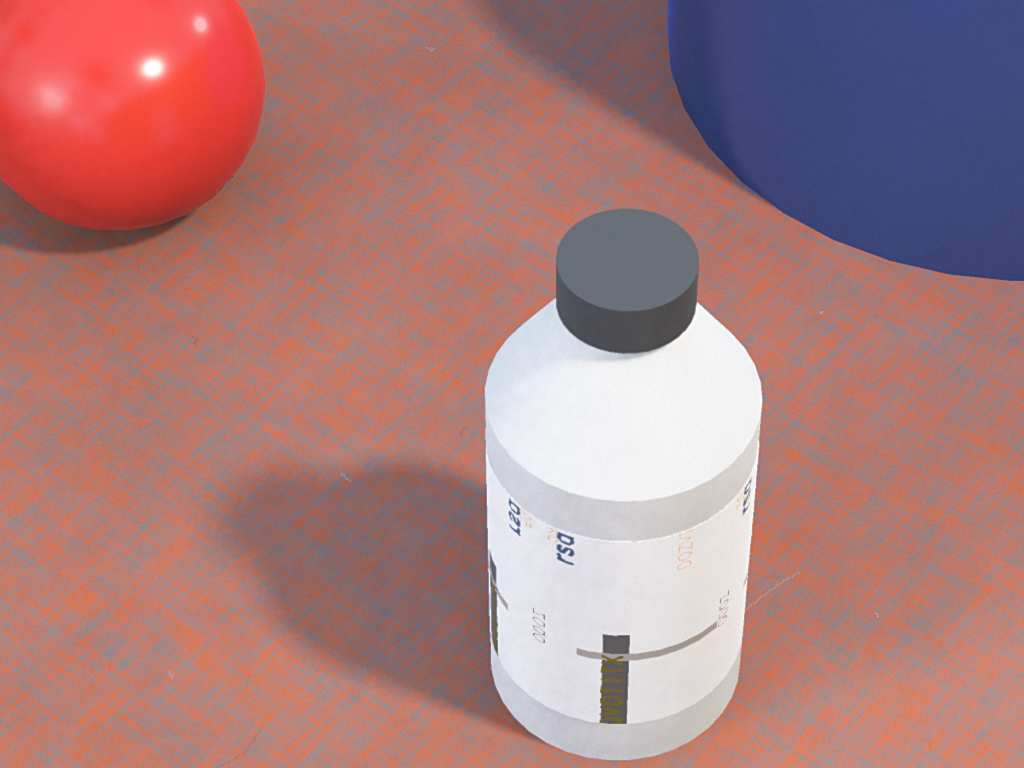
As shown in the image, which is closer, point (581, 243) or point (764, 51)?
point (581, 243)

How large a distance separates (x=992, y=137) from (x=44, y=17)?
0.250 meters

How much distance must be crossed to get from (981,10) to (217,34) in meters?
0.201

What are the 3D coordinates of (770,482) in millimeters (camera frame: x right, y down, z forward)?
(67, 25, 752)

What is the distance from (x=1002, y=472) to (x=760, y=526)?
0.066 metres

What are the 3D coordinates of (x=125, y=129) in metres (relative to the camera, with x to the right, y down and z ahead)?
(-0.101, -0.067, 0.763)

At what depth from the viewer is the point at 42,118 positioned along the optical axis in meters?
0.764

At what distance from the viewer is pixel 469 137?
2.750ft

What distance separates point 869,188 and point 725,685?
0.529 ft

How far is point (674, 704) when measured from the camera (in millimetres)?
682

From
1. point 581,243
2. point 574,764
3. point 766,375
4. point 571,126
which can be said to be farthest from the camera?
point 571,126

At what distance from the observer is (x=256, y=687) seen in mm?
710

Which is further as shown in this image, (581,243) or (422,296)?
(422,296)

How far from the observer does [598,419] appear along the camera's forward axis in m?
0.618

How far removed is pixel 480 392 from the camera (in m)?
0.773

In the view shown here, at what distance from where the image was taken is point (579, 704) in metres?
0.680

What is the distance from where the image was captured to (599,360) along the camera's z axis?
615 millimetres
